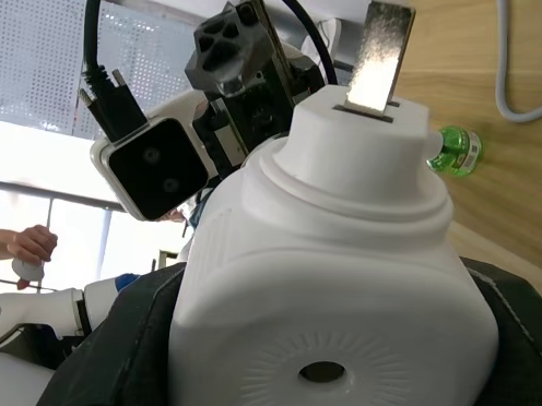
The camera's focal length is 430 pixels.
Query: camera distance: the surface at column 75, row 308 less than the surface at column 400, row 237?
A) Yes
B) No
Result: B
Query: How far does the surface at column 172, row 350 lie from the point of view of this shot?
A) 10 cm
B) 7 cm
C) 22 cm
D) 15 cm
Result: B
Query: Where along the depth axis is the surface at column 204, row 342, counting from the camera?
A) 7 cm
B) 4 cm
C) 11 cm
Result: A
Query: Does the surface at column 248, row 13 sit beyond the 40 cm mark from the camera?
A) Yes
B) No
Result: B
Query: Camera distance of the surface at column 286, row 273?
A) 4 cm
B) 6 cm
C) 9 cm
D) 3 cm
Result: B
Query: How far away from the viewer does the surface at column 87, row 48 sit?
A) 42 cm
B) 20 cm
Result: B
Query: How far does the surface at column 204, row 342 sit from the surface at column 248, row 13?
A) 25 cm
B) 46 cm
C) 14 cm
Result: C
